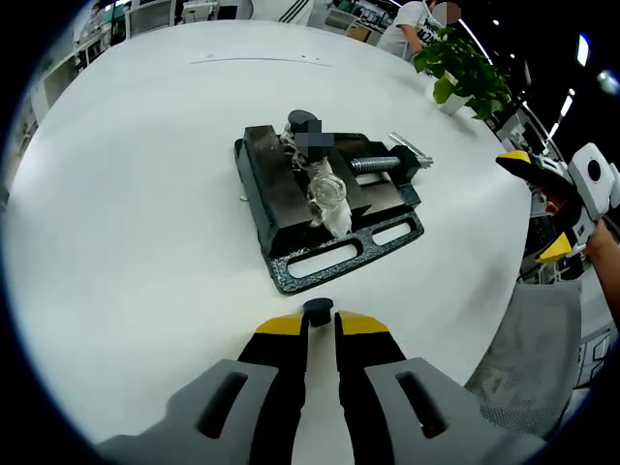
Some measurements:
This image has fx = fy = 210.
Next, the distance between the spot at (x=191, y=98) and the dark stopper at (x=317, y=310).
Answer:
approximately 0.269 metres
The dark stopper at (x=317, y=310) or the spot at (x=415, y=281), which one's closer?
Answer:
the dark stopper at (x=317, y=310)
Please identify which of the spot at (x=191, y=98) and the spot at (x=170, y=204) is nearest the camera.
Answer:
the spot at (x=170, y=204)
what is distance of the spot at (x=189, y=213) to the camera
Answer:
approximately 0.129 metres
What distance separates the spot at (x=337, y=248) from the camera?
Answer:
approximately 0.156 metres
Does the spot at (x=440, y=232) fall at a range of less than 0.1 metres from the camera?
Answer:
no
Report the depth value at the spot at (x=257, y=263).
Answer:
approximately 0.131 metres
